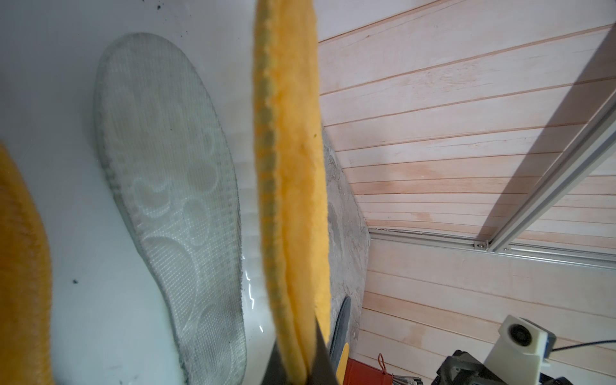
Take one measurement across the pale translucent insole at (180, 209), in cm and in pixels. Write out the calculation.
Real size ≈ 8.4 cm
Endpoints: (128, 229), (237, 189)
Size in the image = √((237 − 128)² + (229 − 189)²) = 116 px
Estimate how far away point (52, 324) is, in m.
0.10
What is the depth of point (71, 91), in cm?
10.0
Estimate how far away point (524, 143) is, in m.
0.36
